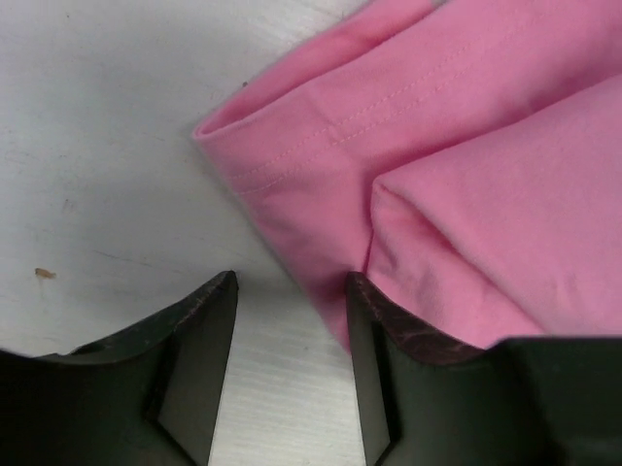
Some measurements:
Tell me if the point at (379, 163) is nearer to the camera than 2.9 inches.
1. Yes
2. No
2
Depth to the point at (208, 82), please.
1. 3 inches
2. 5 inches
2
Hey, which is nearer the camera, the point at (276, 290) or the point at (475, 57)?
1. the point at (475, 57)
2. the point at (276, 290)
1
